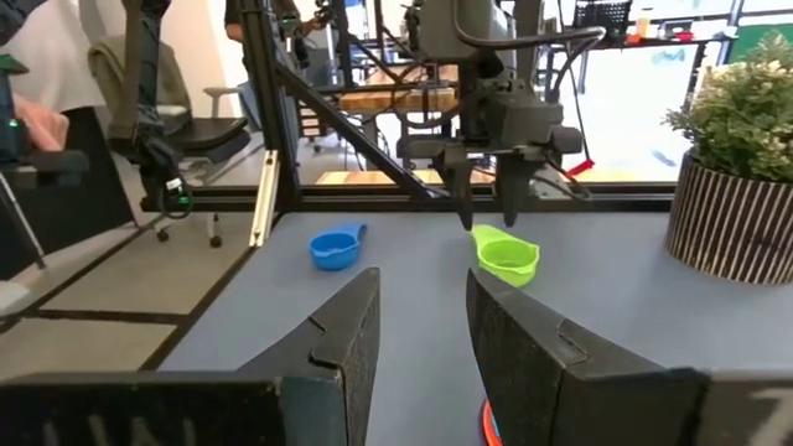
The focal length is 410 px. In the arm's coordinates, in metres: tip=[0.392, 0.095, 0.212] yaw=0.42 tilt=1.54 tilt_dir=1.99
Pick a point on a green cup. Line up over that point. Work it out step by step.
Green cup: at (507, 258)
Where the gripper would land: below the picture
Gap right in the picture ≈ 0.102 m
Gap up in the picture ≈ 0.308 m
Picture right, in the arm's axes = (cos(yaw), sin(yaw)) = (cos(0.42), sin(0.42)) = (0.913, 0.408)
Picture up, in the arm's axes = (-sin(yaw), cos(yaw)) = (-0.408, 0.913)
Move = gap right × picture right + gap up × picture up = 0.102 × (0.913, 0.408) + 0.308 × (-0.408, 0.913) = (-0.033, 0.323) m
New position = tip + move = (0.392, 0.095) + (-0.033, 0.323) = (0.359, 0.418) m
Length of the move = √((-0.033)² + 0.323²) = 0.325 m
Lined up to begin with (within 0.02 m)? 0.325 ≥ 0.02, so no
